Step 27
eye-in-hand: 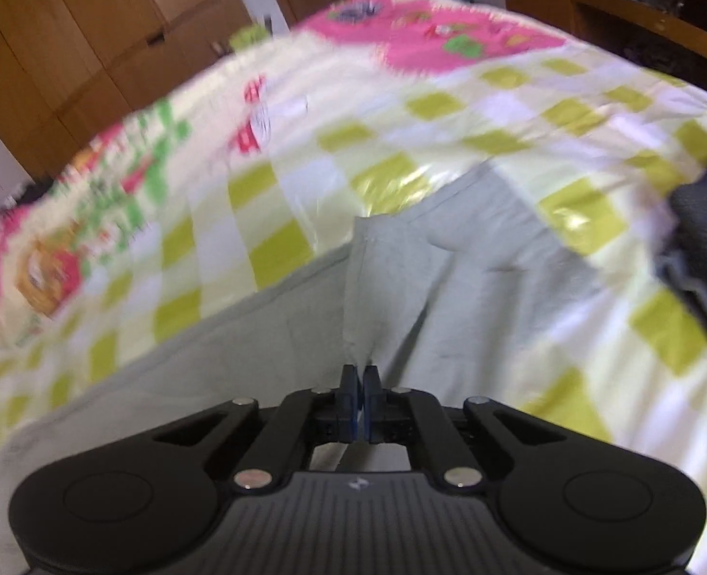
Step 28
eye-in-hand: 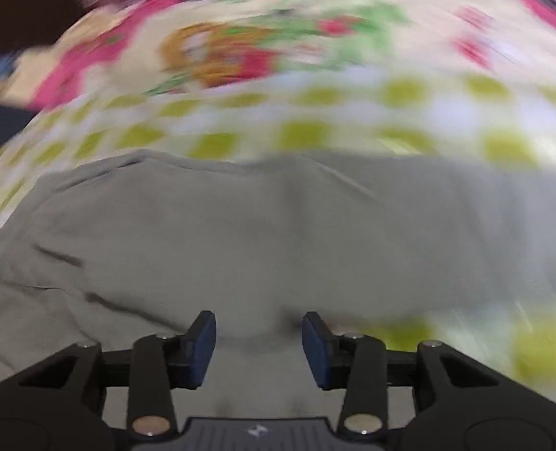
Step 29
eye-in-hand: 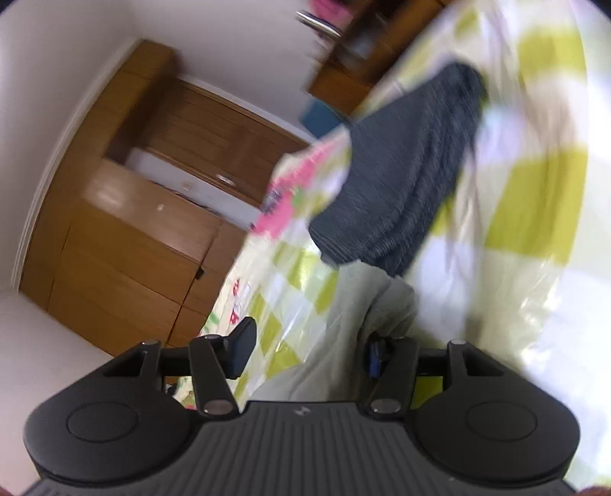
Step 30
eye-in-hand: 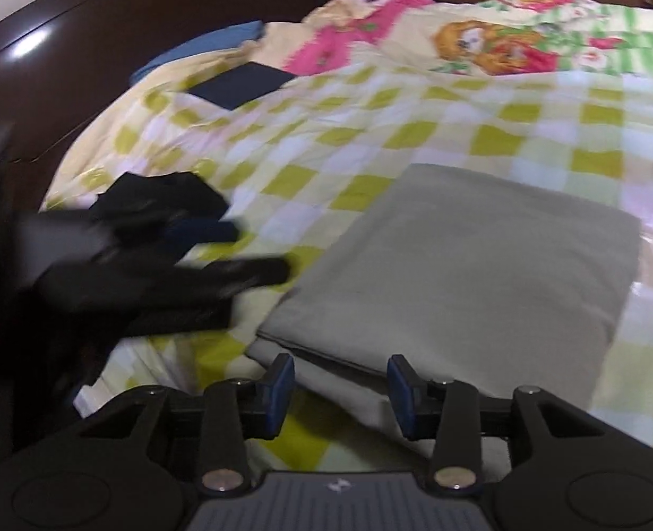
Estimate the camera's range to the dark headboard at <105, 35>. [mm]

838 mm.

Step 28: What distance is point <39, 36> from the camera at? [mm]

972 mm.

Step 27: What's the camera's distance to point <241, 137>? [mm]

472 mm.

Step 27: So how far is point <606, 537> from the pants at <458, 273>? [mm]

213 mm.

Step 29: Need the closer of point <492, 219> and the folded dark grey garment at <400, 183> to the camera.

Point <492, 219>.

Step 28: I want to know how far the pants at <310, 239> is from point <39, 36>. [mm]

1329 mm.

